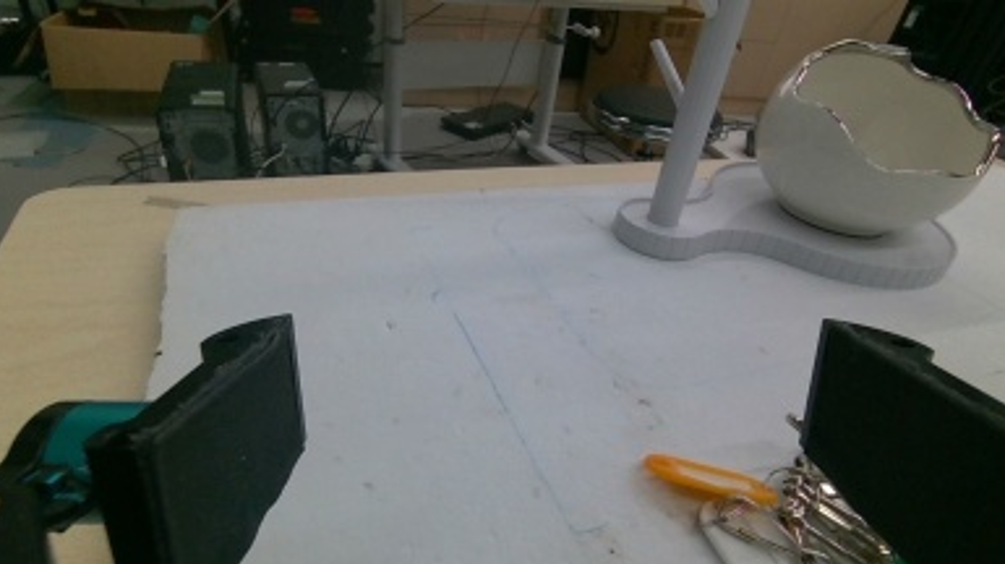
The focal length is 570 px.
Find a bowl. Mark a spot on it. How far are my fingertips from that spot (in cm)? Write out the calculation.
Where the fingertips would meet: at (544, 350), depth ≈ 11.4 cm
Bowl: at (847, 173), depth ≈ 33.8 cm
Ahead = object depth − fingertip depth = 33.8 − 11.4 = 22.4 cm
Right of the fingertips ≈ 20.1 cm
Down from the fingertips ≈ -9.1 cm
Distance = √(ahead² + right² + down²) = √(22.4² + 20.1² + (-9.1)²) = 31.4 cm
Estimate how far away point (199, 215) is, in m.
0.334
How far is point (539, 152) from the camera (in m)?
2.080
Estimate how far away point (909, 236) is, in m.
0.394
